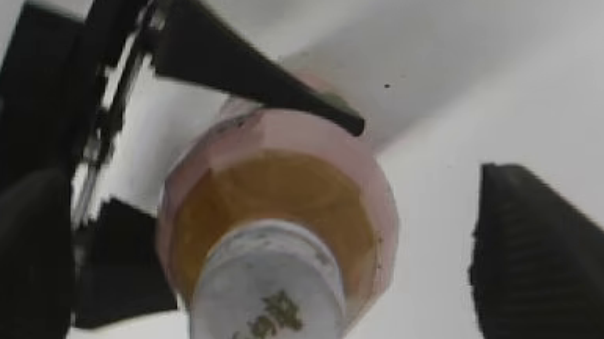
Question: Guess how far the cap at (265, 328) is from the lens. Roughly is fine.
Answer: Roughly 13 cm.

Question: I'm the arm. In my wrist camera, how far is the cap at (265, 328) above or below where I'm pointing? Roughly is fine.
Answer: 2 cm down relative to the gripper axis.

